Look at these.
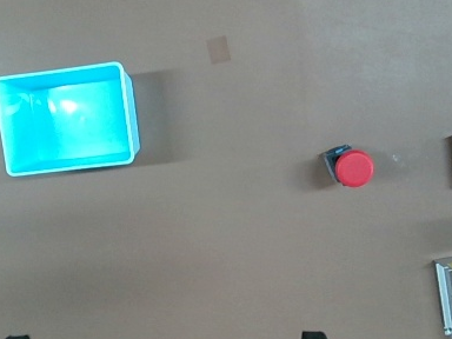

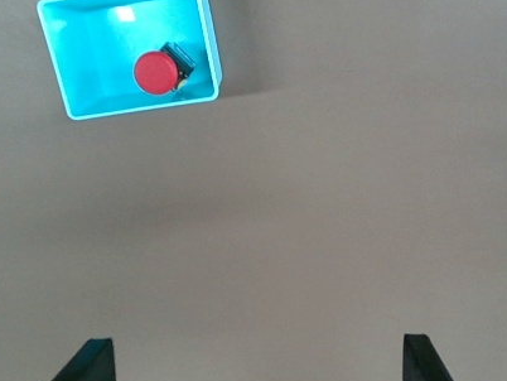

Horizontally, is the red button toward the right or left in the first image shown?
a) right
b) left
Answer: a
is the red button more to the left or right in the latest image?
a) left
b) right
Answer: a
